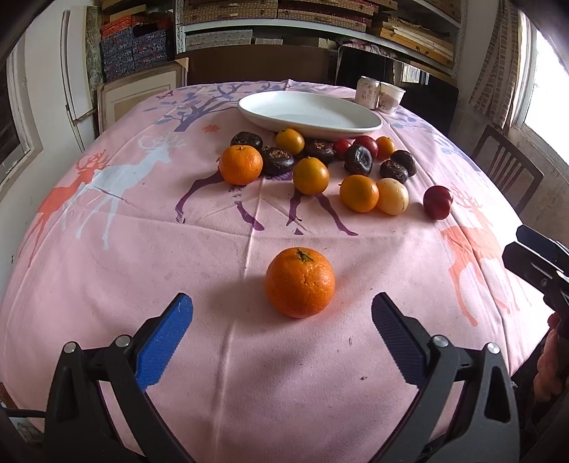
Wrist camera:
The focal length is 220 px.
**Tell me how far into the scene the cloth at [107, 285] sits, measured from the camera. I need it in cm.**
13.7

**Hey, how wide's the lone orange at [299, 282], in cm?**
4.4

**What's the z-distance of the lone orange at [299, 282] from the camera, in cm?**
12.1

